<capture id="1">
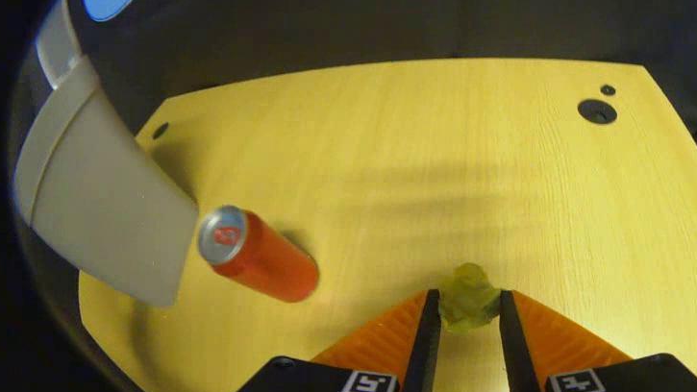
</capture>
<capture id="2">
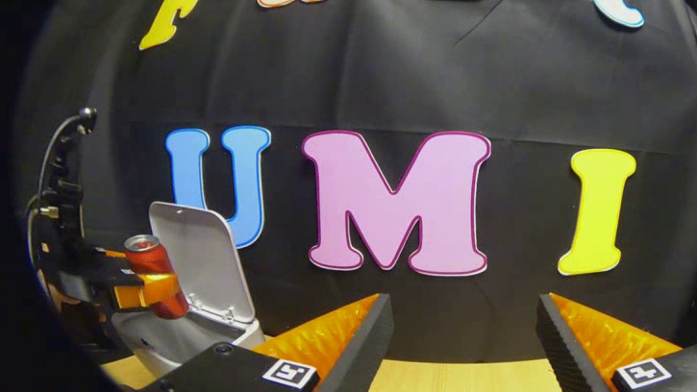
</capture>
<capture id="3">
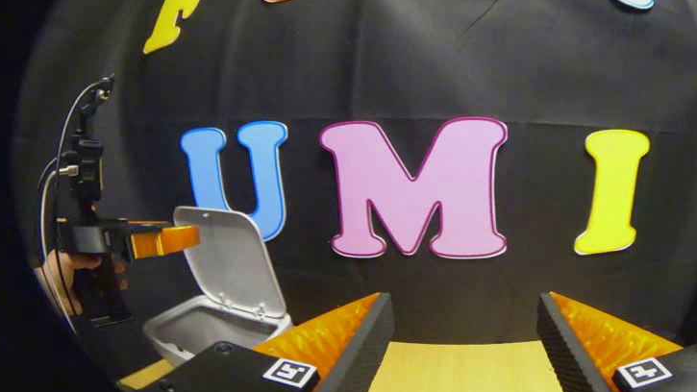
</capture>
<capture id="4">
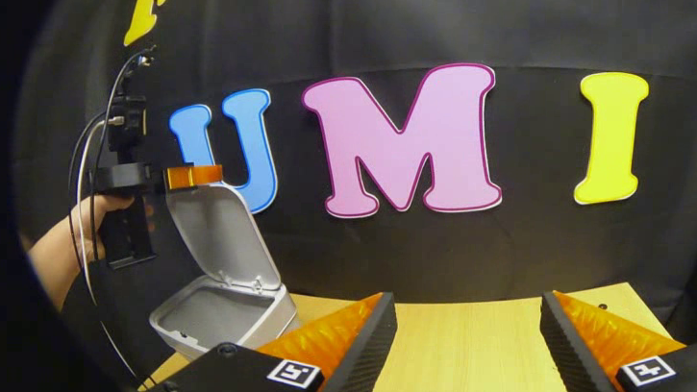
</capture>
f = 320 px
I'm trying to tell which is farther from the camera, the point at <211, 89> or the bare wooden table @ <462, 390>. point at <211, 89>
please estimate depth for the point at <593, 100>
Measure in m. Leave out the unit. 0.401
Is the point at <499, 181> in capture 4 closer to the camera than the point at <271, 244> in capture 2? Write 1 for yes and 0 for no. 1
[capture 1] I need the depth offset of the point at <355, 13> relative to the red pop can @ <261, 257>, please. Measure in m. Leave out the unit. 0.163
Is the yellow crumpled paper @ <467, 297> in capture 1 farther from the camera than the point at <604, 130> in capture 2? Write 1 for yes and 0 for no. 0
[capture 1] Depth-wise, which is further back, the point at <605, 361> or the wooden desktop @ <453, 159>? wooden desktop @ <453, 159>
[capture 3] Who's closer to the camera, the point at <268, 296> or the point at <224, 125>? point at <268, 296>
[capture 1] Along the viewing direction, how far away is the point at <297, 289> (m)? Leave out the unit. 0.249
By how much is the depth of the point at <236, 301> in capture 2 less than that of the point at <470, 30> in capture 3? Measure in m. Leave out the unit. 0.089
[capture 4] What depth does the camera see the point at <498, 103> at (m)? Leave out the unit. 0.465
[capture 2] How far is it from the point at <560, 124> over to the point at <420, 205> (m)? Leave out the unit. 0.327
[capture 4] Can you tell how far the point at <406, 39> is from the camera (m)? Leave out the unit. 0.471
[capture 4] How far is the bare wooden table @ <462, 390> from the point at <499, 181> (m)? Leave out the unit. 0.457
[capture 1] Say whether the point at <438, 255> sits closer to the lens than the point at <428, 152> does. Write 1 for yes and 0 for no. 1
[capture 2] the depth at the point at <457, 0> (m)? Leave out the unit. 0.493
